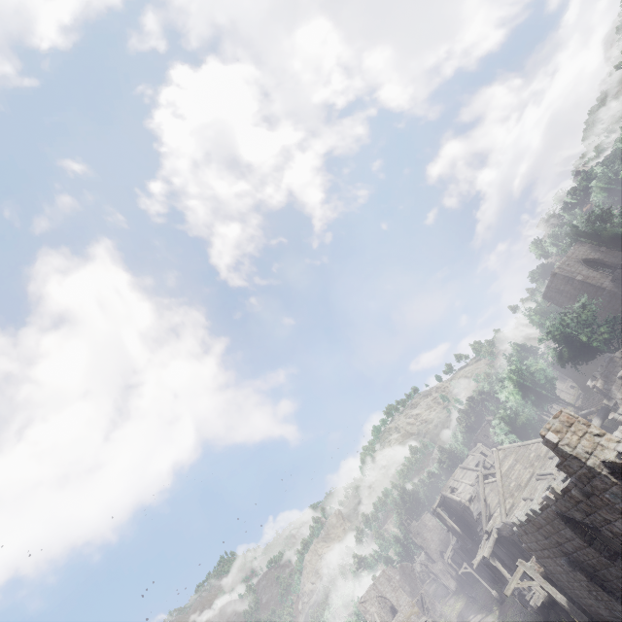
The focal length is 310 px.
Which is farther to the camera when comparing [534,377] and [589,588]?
[534,377]

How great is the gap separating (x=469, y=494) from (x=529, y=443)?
14520mm

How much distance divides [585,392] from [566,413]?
39718mm

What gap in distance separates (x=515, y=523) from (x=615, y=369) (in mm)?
16439

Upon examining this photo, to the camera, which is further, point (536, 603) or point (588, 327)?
point (588, 327)

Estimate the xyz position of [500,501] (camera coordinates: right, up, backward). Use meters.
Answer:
(14.71, -14.86, -24.20)

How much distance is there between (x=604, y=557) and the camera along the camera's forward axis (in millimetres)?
11812

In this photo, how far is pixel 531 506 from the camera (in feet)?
44.1

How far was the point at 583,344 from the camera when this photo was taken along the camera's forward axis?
26.8 m

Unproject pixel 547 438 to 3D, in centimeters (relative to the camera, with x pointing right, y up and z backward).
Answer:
(724, -391, -952)

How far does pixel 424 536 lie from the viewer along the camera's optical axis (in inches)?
2576

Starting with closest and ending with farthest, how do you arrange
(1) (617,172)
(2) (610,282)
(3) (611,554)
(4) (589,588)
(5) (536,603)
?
1. (3) (611,554)
2. (4) (589,588)
3. (5) (536,603)
4. (2) (610,282)
5. (1) (617,172)

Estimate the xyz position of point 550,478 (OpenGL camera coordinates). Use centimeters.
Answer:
(1727, -1209, -2242)

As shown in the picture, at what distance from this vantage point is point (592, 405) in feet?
108

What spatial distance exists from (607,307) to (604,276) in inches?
122

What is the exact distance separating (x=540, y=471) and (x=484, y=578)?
37701mm

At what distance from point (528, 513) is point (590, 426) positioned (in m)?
7.27

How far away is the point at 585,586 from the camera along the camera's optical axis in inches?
551

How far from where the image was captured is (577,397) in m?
43.4

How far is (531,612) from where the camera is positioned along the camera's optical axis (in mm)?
26203

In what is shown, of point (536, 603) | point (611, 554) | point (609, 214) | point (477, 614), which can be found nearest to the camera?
point (611, 554)

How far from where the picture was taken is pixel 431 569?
6188 centimetres

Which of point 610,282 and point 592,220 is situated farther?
point 592,220
